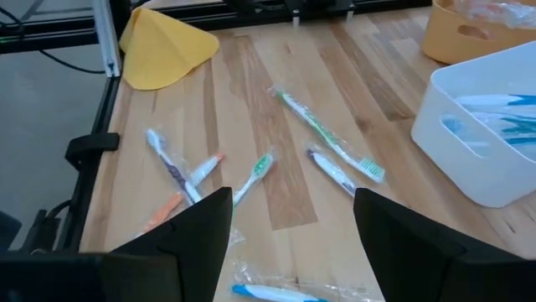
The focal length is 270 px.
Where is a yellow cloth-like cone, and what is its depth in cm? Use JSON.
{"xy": [166, 46], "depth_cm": 40.2}
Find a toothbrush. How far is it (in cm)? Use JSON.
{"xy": [363, 164], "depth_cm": 29.9}
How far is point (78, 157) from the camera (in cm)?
32.7
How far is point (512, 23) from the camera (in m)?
0.338
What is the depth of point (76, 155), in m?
0.325
